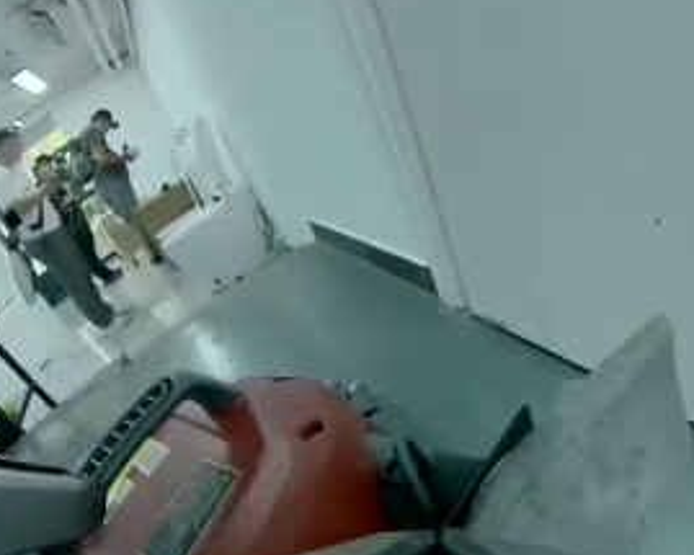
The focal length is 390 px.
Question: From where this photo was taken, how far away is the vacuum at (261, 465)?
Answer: around 0.162m

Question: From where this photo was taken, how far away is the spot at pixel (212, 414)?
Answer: around 0.212m

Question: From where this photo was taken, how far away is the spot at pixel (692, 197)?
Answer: around 0.297m

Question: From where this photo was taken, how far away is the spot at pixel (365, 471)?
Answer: around 0.160m

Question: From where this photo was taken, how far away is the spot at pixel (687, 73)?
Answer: around 0.249m

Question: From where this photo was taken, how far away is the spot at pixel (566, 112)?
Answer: around 0.391m

